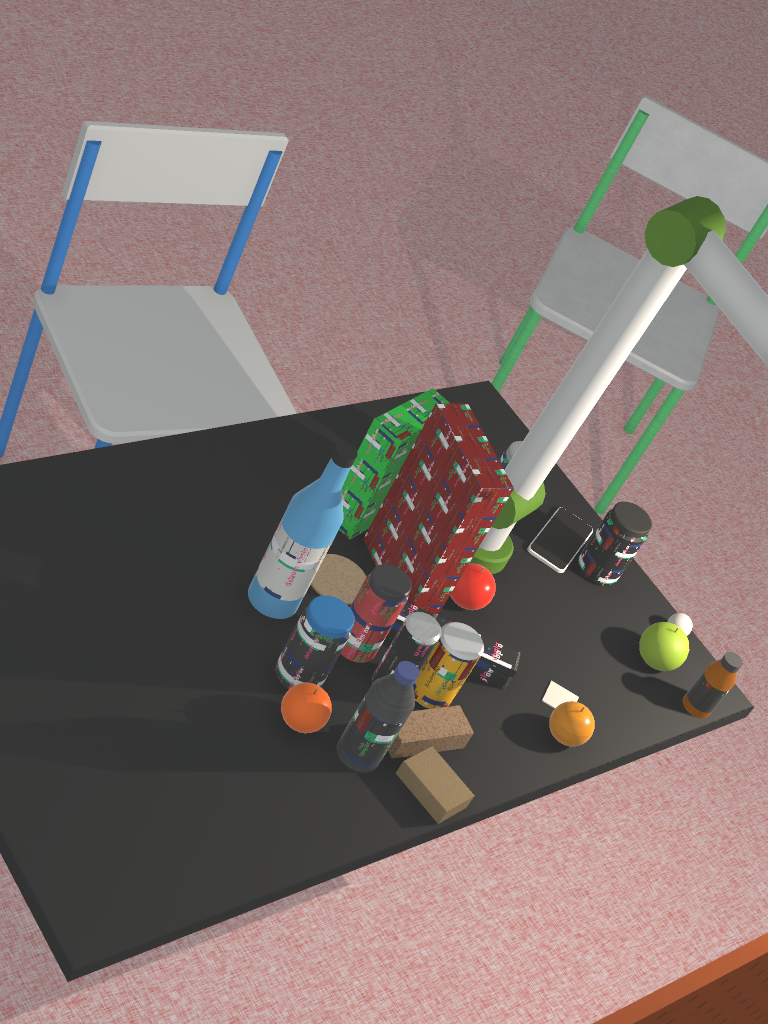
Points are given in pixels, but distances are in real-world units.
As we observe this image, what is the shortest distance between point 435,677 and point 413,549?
0.208 meters

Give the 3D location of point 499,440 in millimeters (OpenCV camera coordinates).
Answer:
(196, -121, 2864)

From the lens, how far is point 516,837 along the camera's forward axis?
3.413 m

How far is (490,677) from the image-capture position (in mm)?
2445

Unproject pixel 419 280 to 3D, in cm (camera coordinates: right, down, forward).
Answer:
(9.8, -64.0, 467.5)

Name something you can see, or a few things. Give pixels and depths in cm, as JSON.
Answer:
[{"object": "jar", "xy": [614, 543], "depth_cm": 263.3}, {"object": "can", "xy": [448, 665], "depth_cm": 230.8}]

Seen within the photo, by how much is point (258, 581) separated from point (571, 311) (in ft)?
5.966

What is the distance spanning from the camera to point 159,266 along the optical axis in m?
4.280

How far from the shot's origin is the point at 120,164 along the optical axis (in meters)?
3.156

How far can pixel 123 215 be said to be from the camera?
172.16 inches

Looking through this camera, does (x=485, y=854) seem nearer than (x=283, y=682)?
No

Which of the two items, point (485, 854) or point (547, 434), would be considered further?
point (485, 854)

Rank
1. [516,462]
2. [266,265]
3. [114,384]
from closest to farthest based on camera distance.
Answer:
[516,462]
[114,384]
[266,265]

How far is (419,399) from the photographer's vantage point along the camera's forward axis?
250.4cm

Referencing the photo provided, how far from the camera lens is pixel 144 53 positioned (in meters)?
4.962

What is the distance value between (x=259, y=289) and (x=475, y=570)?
202.5cm

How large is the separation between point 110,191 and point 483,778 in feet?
4.795

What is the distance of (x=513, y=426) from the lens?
290.6cm
